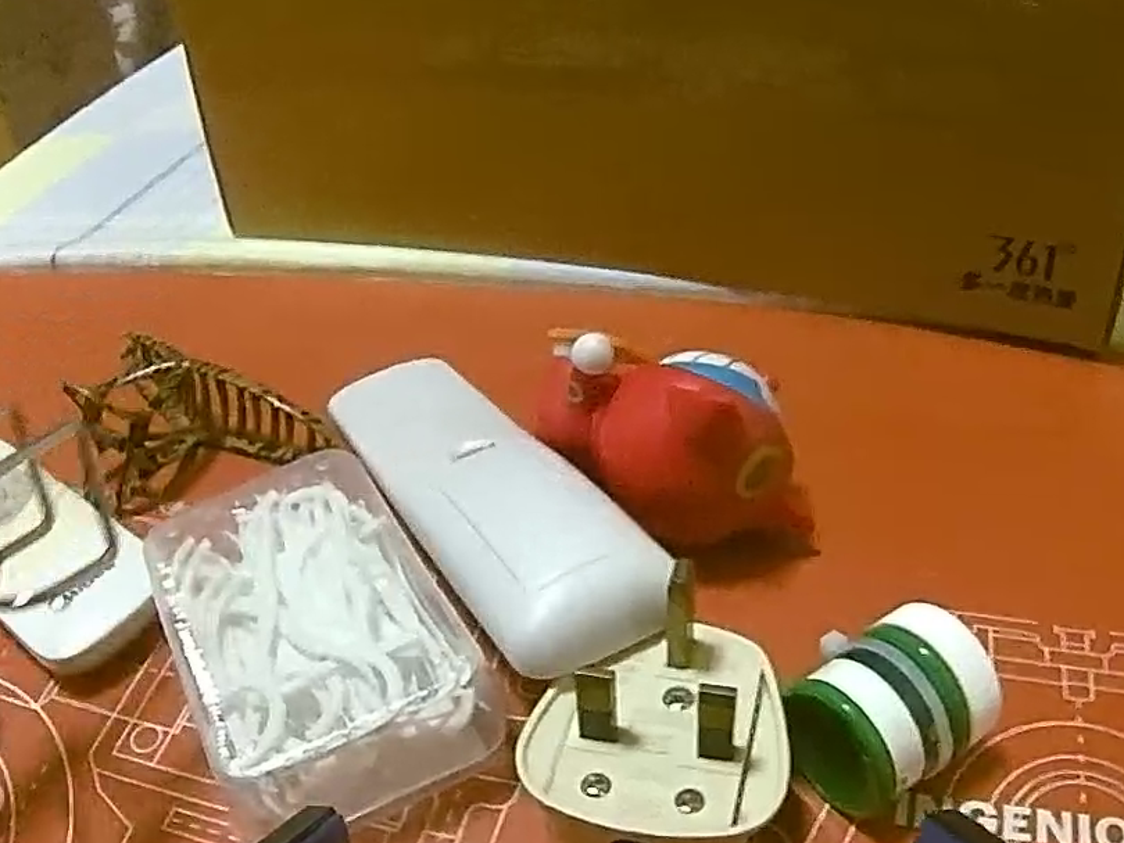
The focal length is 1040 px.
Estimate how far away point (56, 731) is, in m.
0.214
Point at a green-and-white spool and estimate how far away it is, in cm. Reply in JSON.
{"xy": [906, 695], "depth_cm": 17.9}
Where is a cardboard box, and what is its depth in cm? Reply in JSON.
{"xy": [867, 82], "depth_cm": 26.3}
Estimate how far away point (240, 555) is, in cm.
21.5
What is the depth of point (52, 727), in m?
0.215
